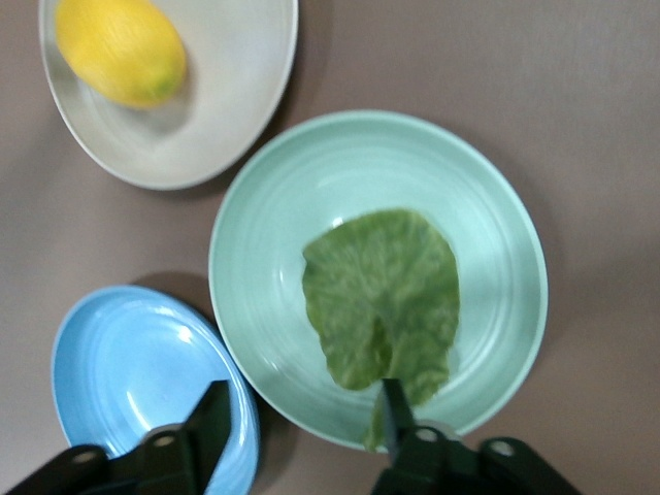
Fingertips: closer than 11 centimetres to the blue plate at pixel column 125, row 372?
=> No
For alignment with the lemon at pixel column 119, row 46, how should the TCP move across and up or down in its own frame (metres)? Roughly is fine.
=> 0.11 to the left / 0.16 up
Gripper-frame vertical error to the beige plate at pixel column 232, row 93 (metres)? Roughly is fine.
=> 0.15 up
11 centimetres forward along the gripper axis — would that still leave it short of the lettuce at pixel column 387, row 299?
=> No
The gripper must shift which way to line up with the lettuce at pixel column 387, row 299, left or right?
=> right
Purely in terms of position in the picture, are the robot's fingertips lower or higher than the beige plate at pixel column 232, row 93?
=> Lower
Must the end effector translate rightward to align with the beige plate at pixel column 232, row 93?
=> No
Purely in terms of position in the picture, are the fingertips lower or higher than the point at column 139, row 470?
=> Higher
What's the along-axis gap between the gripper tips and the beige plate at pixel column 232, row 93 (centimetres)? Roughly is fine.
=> 11
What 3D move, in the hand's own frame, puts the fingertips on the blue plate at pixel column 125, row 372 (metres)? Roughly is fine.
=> 0.16 to the left / 0.06 down / 0.16 forward
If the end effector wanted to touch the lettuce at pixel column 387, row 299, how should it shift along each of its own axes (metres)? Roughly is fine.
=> 0.04 to the right / 0.02 up / 0.07 forward
